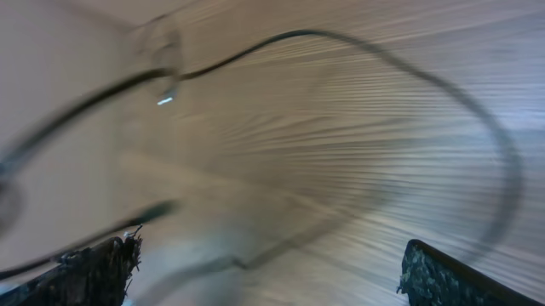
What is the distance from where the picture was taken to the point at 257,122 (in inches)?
18.59

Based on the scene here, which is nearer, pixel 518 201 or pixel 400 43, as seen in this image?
pixel 518 201

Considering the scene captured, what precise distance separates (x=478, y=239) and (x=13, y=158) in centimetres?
95.5

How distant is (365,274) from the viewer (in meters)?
0.342

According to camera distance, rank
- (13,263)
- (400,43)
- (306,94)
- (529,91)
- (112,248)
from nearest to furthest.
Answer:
(112,248) < (529,91) < (400,43) < (306,94) < (13,263)

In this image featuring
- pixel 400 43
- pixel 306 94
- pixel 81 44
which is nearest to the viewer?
pixel 400 43

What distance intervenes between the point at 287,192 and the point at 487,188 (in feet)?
0.807

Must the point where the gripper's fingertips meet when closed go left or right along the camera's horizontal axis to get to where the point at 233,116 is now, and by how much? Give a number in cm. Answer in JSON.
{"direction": "left", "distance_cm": 6.7}

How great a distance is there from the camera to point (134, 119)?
78.9 centimetres

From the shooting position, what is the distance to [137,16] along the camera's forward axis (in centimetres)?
74.4

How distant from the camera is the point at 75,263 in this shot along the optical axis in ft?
0.229

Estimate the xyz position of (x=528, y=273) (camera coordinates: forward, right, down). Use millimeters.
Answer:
(247, 232, 110)

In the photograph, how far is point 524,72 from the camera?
0.830 feet

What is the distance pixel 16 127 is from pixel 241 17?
64.2 centimetres

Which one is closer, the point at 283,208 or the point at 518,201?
the point at 518,201

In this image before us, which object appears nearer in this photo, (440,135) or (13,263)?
(440,135)

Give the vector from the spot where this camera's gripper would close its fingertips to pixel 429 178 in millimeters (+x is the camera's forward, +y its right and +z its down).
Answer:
(206, 175, -5)

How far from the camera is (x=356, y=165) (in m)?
0.355

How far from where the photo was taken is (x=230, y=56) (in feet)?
1.727

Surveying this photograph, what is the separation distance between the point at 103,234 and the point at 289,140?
0.775 meters

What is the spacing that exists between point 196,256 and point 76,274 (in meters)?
0.549

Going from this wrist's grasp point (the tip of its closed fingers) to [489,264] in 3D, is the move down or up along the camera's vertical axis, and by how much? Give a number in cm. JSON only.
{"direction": "down", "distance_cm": 7.5}

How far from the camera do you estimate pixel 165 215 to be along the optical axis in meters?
0.658

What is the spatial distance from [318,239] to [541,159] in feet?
0.834

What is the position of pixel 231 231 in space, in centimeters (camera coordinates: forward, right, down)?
(50.5, -7.1, 14.7)

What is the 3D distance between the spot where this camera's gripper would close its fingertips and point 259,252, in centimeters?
38.9

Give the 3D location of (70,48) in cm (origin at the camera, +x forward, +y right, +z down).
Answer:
(76.3, -55.9, -29.0)
